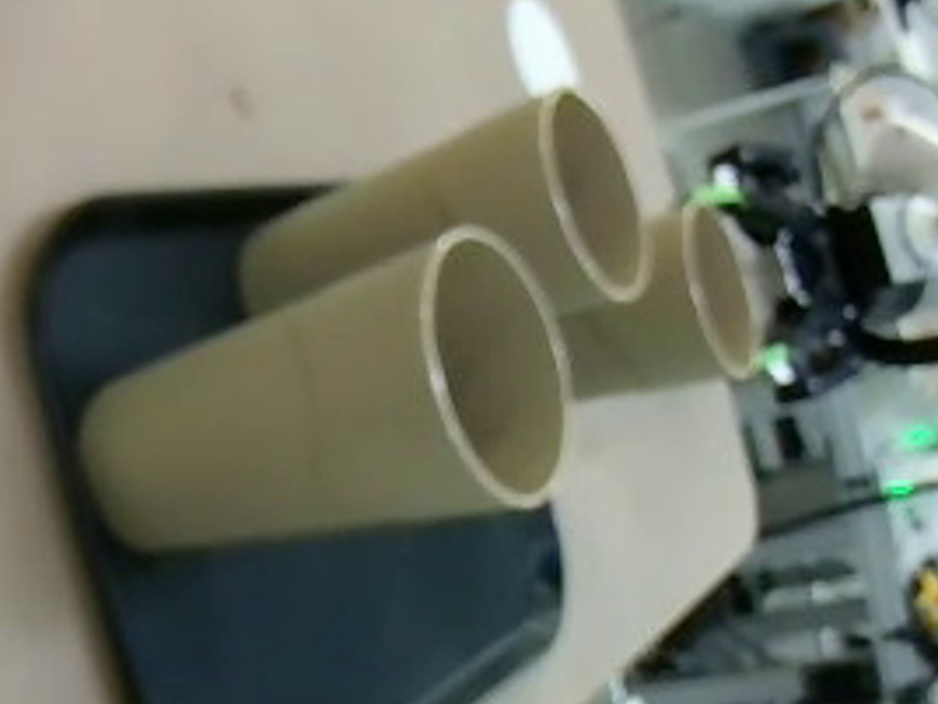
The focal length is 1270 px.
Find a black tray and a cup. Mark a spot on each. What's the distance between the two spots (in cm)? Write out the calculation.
Black tray: at (292, 663), depth ≈ 52.2 cm
Cup: at (400, 397), depth ≈ 35.3 cm
Offset across the image ≈ 10.1 cm
Depth offset = 52.2 − 35.3 = 16.9 cm
Distance = √(offset across the image² + depth offset²) = √(10.1² + 16.9²) = 19.7 cm
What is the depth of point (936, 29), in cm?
262.8
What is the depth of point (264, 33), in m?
0.590
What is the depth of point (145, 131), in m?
0.508
